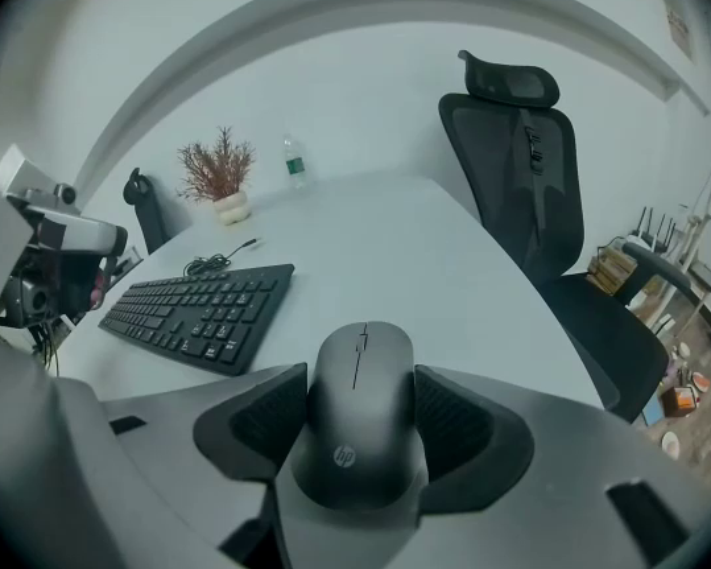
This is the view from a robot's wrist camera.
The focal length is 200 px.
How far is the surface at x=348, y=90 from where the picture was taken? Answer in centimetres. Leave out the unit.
53.8
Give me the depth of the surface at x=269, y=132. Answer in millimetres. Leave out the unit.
650
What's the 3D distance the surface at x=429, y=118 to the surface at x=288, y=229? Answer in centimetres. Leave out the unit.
67.3
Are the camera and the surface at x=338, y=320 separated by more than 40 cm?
No.
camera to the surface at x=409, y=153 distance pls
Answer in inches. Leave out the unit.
26.1
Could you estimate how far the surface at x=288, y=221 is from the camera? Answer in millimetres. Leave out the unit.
412
